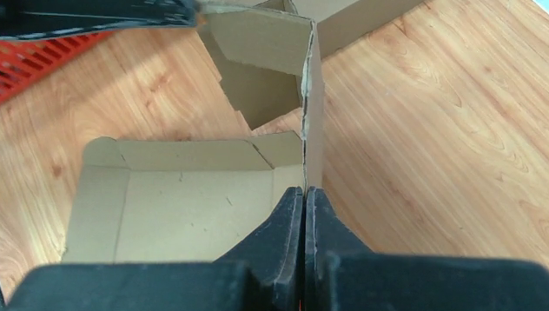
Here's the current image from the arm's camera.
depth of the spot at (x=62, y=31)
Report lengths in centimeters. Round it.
I'd estimate 17cm.
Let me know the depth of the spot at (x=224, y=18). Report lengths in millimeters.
About 171mm from the camera.
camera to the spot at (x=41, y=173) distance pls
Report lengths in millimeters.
Estimated at 496mm.
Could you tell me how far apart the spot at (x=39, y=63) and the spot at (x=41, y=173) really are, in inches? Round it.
Best guess: 6in.
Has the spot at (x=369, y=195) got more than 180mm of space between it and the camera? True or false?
true
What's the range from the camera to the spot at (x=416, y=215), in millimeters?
Maybe 373mm.
